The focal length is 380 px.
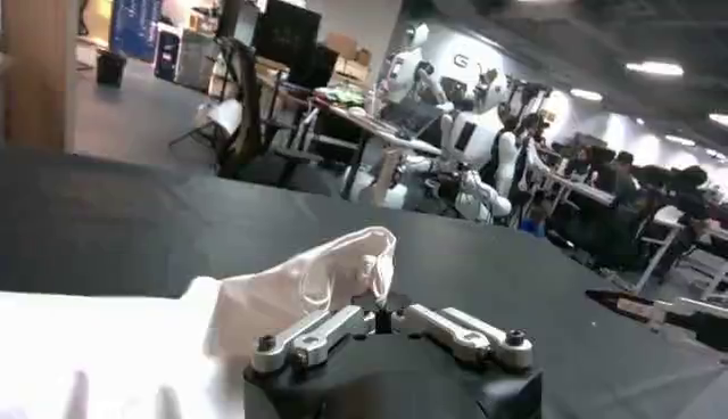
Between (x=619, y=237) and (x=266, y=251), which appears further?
(x=619, y=237)

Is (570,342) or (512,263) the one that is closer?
(570,342)

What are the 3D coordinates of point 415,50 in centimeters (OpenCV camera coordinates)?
(45.2, -132.0, 311.0)

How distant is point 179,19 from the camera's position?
5.13m

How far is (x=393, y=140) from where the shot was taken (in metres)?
1.76

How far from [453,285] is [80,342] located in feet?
1.28

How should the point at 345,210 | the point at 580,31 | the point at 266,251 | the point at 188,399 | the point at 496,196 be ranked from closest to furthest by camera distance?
the point at 188,399
the point at 266,251
the point at 345,210
the point at 496,196
the point at 580,31

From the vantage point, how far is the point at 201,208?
46.5 cm

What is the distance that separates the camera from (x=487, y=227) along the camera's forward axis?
2.534 feet

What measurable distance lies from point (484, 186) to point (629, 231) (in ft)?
5.09

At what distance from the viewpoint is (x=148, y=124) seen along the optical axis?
3.45 metres

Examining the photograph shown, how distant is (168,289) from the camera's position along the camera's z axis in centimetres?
31.6

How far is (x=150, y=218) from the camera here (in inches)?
16.14

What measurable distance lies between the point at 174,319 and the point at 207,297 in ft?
0.12

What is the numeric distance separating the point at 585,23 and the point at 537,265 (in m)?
6.14

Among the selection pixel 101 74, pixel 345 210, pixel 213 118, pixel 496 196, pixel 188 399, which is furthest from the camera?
pixel 101 74

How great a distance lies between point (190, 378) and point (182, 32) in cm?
603.8

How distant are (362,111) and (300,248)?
190.0 centimetres

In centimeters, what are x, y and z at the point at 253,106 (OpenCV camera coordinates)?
(-46.7, -44.4, 161.3)

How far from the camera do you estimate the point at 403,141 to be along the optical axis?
5.755 feet

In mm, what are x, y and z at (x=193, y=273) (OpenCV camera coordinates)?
(-155, 59, 345)

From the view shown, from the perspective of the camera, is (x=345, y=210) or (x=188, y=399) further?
(x=345, y=210)

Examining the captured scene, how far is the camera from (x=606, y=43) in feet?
17.39
